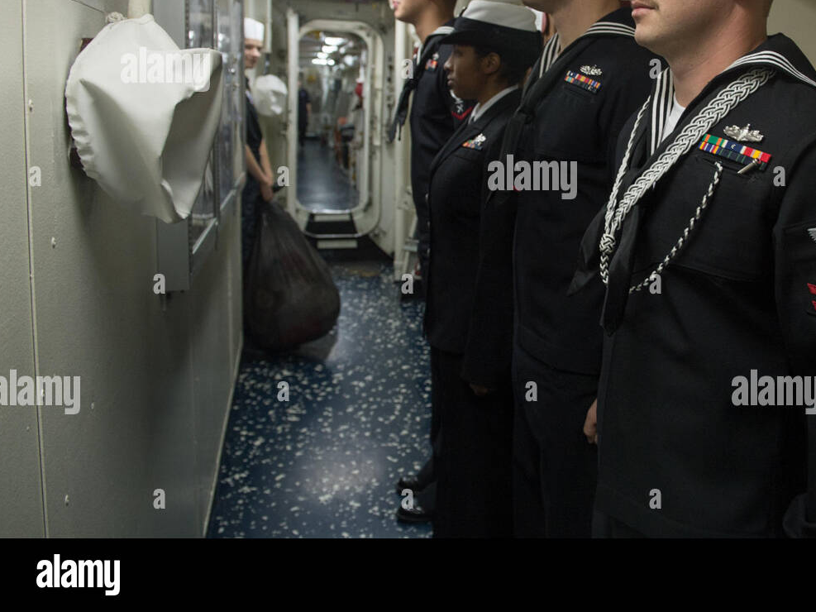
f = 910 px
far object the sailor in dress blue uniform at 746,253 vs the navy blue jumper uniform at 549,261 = The navy blue jumper uniform
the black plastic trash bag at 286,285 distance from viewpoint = 3.70 metres
